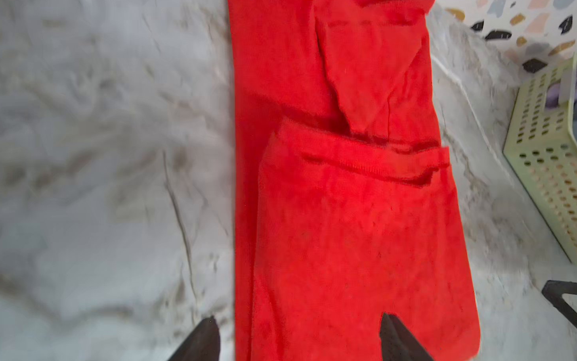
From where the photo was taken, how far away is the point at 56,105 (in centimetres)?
15.6

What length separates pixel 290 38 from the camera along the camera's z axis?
23.2 centimetres

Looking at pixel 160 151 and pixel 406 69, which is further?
pixel 406 69

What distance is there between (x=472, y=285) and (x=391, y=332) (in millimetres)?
272

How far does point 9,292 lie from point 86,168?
0.206ft

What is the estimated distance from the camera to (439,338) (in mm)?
249

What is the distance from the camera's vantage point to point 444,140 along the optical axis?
33.1 centimetres

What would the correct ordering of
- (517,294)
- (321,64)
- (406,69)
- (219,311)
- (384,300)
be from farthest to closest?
1. (517,294)
2. (406,69)
3. (321,64)
4. (384,300)
5. (219,311)

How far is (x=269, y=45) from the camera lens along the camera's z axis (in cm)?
22.0

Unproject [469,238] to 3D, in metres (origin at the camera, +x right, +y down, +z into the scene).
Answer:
(0.223, 0.067, 0.315)

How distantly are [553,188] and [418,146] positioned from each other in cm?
27.5

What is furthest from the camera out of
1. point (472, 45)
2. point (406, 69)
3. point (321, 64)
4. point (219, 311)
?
point (472, 45)

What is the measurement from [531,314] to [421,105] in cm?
31.8

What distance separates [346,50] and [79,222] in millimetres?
247

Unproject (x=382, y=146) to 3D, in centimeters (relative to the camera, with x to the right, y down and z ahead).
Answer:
(9.3, -3.1, 25.6)

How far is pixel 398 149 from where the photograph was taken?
0.269 meters

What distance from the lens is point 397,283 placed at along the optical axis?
23.3 cm

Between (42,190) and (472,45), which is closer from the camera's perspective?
(42,190)

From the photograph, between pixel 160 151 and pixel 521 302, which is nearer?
pixel 160 151

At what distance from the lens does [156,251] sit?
16.4 cm

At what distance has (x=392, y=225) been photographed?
242 mm

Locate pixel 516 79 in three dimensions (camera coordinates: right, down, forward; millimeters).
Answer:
(429, -178, 478)

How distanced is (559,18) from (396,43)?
1.233 ft
